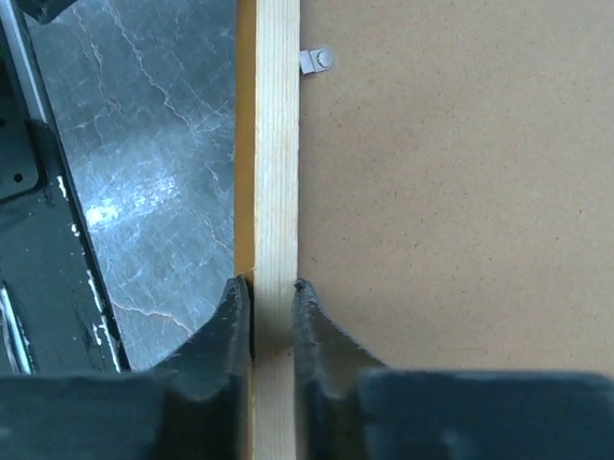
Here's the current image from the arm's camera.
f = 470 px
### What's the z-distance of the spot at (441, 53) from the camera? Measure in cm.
Roughly 16.9 cm.

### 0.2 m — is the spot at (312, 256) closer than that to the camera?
Yep.

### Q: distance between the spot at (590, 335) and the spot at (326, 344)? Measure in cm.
That's roughly 15.9 cm.

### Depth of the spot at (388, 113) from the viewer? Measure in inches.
Maybe 6.4 in.

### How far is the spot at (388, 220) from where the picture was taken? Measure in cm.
Estimated at 16.6 cm.

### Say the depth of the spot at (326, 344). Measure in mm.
It's 90 mm away.

